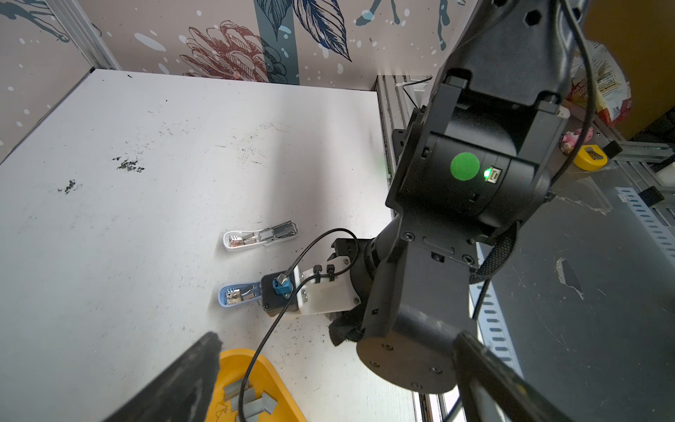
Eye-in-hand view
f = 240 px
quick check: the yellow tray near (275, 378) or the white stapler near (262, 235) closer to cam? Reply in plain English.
The yellow tray sits closer.
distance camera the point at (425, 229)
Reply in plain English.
Its depth is about 15.1 cm.
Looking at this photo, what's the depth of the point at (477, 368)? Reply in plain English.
About 7.9 cm from the camera.
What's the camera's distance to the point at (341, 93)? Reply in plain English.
Around 60.0 cm.
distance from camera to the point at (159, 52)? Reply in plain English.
Roughly 60.9 cm.
